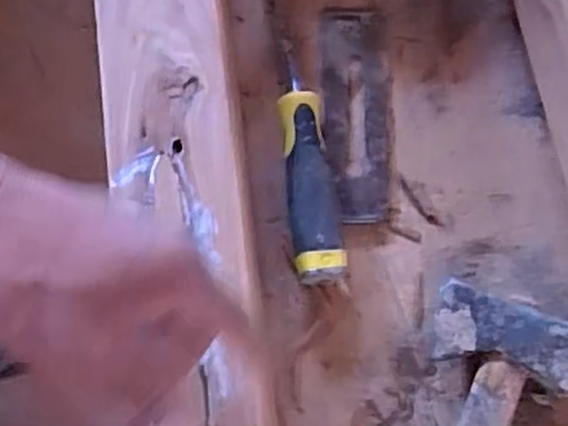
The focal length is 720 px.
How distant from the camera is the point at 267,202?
487 millimetres

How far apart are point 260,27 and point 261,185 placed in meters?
0.12

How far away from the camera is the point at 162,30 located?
0.43 meters

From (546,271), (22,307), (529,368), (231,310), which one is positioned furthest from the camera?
(546,271)

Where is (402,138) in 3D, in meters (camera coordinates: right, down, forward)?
(0.080, -0.050, 0.489)

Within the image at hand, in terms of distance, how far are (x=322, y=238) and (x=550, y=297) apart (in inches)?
6.25

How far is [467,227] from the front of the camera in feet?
1.57

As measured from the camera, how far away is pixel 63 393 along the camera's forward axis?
116.8 centimetres

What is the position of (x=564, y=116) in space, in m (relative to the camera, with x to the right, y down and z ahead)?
(0.169, -0.058, 0.430)

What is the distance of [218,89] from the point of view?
42.4 centimetres

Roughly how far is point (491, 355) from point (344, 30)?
0.787 ft

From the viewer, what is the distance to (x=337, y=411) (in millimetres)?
460

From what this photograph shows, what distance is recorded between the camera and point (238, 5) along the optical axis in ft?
1.71

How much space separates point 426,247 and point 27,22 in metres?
1.10

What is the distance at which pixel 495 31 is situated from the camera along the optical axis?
509 mm

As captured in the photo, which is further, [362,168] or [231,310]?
[362,168]

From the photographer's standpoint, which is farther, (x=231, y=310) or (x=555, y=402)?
(x=555, y=402)

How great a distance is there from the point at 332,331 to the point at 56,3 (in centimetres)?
108.2

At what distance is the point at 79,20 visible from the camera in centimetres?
131.6

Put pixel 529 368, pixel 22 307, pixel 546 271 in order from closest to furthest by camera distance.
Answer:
pixel 22 307
pixel 529 368
pixel 546 271

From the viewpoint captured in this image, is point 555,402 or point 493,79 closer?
point 555,402

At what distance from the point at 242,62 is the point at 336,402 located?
0.24 metres

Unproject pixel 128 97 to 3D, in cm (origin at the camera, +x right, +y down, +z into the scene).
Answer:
(-9.1, -6.8, 42.7)
